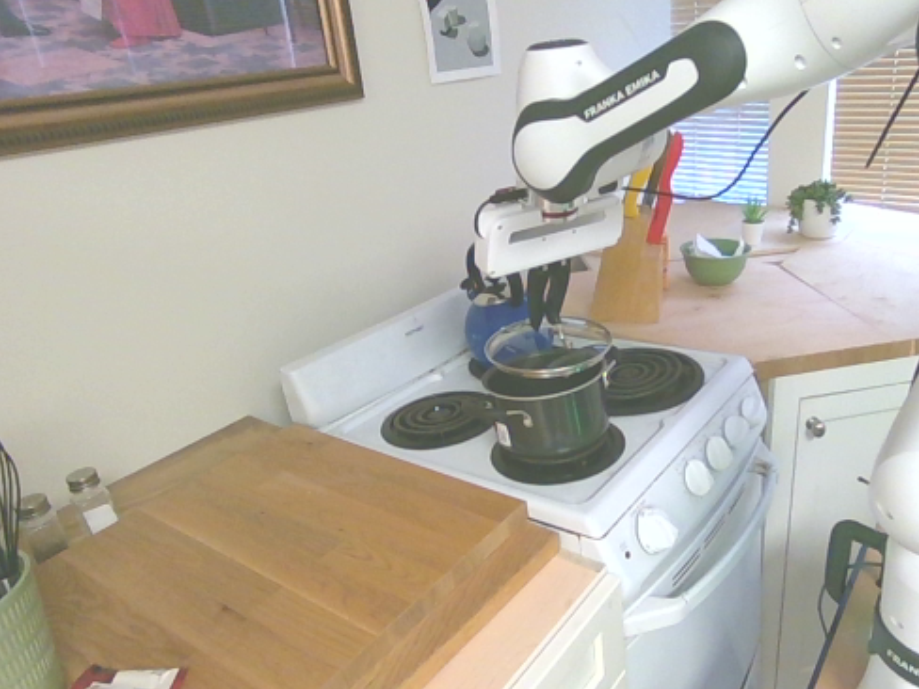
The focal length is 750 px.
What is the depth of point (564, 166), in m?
0.705
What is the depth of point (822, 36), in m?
0.578
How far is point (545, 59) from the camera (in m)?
0.782
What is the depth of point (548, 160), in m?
0.707
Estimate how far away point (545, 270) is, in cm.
93.4
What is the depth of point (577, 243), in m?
0.933
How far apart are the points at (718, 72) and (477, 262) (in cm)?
38.0
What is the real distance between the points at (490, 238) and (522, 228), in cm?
4.4
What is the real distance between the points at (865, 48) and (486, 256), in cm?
44.7
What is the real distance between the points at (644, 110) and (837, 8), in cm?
16.5
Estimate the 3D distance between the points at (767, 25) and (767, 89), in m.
0.050
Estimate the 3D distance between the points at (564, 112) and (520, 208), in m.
0.200
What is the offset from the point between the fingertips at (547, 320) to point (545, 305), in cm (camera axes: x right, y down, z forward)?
-0.2, -1.8, -3.0
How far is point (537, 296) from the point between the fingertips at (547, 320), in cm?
4.7
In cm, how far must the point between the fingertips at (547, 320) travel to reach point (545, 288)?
5.8
